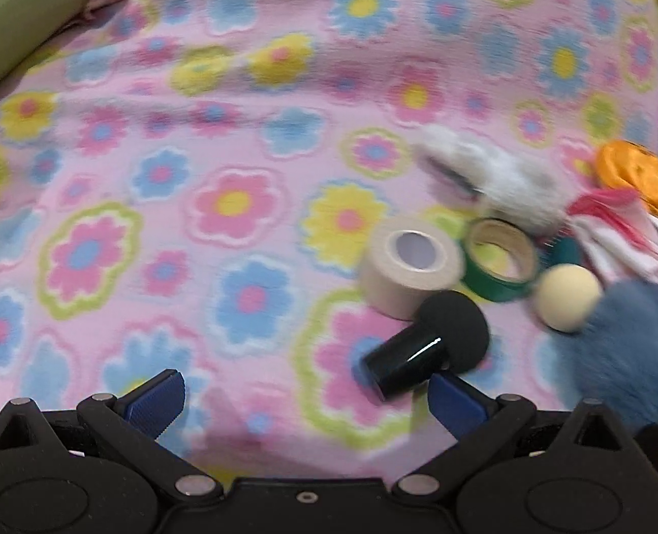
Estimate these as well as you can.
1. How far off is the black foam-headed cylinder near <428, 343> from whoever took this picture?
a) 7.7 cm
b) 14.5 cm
b)
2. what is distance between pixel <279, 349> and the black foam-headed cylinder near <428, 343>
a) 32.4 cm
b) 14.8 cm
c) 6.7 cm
c)
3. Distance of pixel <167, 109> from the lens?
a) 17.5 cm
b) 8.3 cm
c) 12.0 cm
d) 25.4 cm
d)
